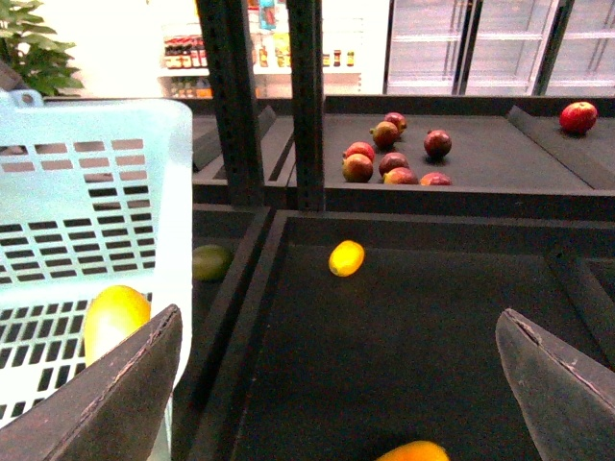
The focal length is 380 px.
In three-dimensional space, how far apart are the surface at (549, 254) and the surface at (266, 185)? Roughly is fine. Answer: They're about 58 centimetres apart.
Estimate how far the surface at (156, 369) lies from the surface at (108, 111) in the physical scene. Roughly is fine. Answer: Looks like 30 centimetres.
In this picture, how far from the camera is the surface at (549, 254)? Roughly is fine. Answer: 75 centimetres or so.
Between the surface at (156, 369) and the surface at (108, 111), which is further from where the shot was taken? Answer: The surface at (108, 111) lies farther out.
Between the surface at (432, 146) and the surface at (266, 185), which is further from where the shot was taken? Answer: The surface at (432, 146) is the more distant one.
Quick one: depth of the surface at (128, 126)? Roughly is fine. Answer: I'd estimate 33 centimetres.
